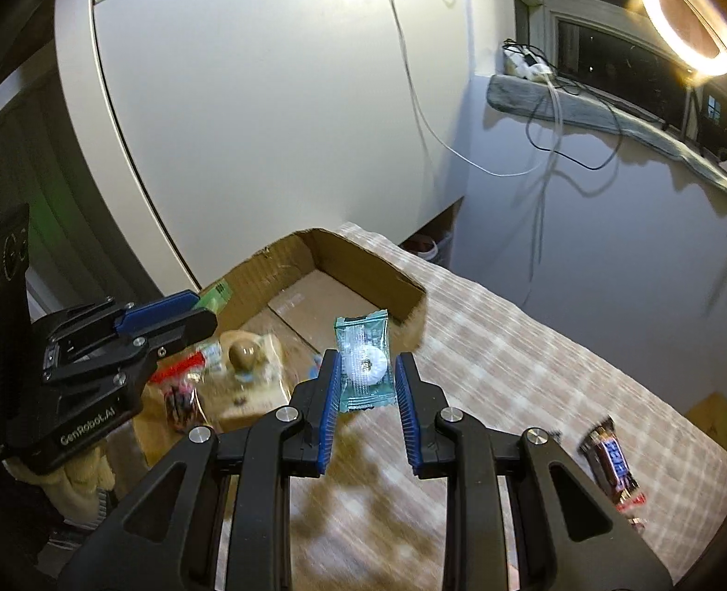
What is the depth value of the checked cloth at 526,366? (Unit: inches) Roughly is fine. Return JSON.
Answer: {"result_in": 9}
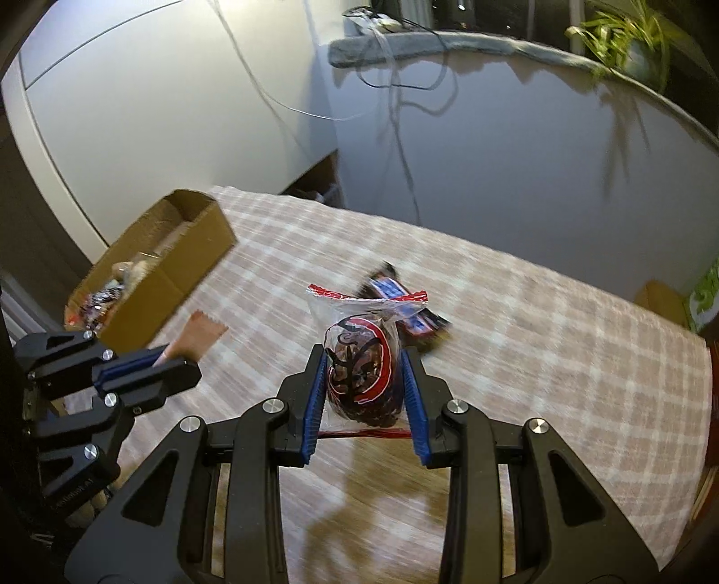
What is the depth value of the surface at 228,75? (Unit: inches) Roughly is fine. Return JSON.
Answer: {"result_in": 15}
